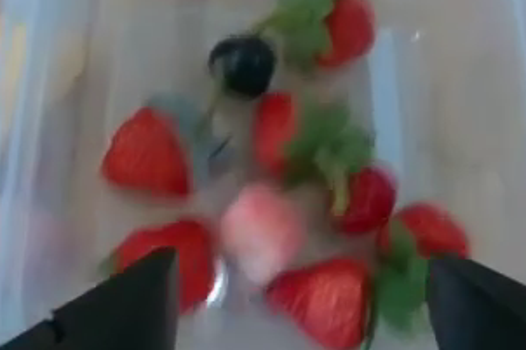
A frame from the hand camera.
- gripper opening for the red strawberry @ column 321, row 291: 2.8 cm.
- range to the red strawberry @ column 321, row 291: 17.6 cm.
